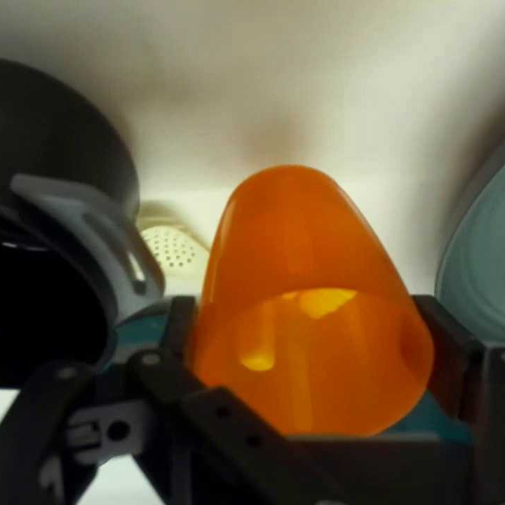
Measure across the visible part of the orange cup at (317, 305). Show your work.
Actual size ≈ 6.2 cm
Edges: (204, 281), (423, 328)
Size in pixels = √((423 − 204)² + (328 − 281)²) = 224 px
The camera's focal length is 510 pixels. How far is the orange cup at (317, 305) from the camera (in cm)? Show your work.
Distance from the camera = focal length × actual size / size in pixels = 510 × 6.2 / 224 = 14.1 cm
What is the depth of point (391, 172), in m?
0.23
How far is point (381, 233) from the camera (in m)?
0.26
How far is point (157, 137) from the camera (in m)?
0.22
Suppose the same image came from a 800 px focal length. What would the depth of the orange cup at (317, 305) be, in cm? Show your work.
Distance from the camera = focal length × actual size / size in pixels = 800 × 6.2 / 224 = 22.1 cm
